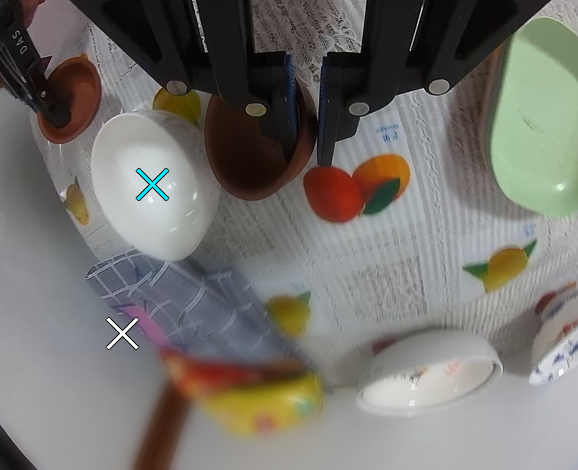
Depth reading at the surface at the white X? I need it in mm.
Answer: 456 millimeters.
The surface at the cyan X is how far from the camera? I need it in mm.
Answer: 221 millimeters.
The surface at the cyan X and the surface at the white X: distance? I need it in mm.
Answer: 430 millimeters.
